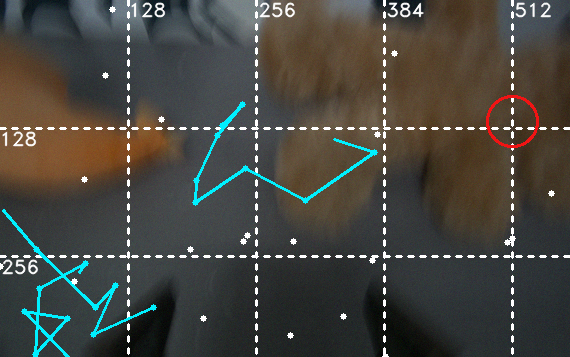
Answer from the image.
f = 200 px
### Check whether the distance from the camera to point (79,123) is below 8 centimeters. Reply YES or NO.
NO

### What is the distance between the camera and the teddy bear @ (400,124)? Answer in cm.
It's about 13.4 centimeters away.

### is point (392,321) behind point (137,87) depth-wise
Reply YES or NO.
NO

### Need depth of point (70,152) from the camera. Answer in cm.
Close to 14.0 centimeters.

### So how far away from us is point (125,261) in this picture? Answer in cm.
Looks like 14.0 centimeters.

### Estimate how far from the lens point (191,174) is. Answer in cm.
Approximately 18.3 centimeters.

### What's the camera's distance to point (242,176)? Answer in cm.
It's about 18.3 centimeters away.

